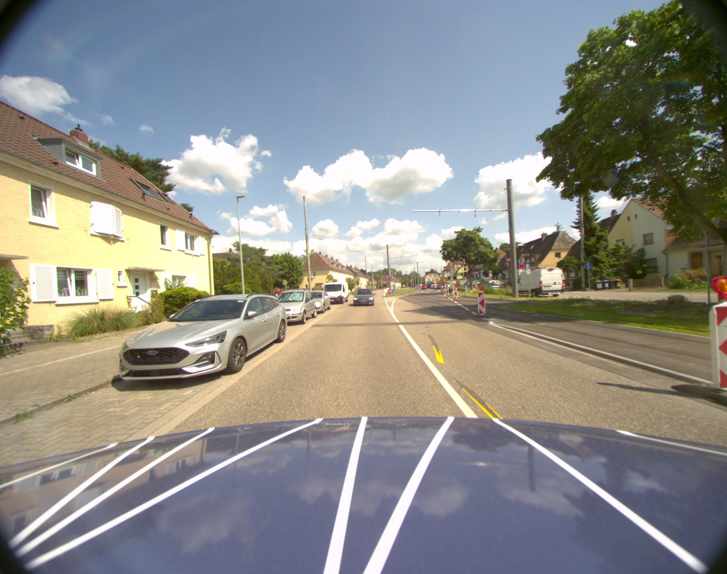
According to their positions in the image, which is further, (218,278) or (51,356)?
(218,278)

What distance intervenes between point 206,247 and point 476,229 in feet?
119

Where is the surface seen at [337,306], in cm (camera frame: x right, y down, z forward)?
(-242, 148, 2233)

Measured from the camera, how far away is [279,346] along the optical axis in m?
7.29

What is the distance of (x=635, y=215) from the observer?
27438mm

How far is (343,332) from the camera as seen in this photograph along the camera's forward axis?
386 inches

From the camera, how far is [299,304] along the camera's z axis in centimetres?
1141

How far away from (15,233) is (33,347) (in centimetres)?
391

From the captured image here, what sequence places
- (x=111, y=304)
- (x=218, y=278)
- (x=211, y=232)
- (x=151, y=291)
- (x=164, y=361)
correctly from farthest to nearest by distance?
(x=218, y=278)
(x=211, y=232)
(x=151, y=291)
(x=111, y=304)
(x=164, y=361)

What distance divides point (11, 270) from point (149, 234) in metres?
5.97

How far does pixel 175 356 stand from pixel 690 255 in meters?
37.4

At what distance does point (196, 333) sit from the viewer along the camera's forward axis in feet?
15.2

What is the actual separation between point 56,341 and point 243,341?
27.3 ft

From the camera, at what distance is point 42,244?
9226mm

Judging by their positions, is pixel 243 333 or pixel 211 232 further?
pixel 211 232

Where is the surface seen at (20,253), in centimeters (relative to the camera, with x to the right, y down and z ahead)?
(-1163, -123, 862)

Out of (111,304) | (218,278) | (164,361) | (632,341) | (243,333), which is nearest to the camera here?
(164,361)

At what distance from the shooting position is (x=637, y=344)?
6.56 metres

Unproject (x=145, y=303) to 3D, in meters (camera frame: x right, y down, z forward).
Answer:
(-11.57, 0.70, 13.49)

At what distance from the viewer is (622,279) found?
27.9 meters

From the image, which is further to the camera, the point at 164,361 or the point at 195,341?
the point at 195,341

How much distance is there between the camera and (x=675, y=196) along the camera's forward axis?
35.7 feet

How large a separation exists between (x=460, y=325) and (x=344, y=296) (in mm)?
15639
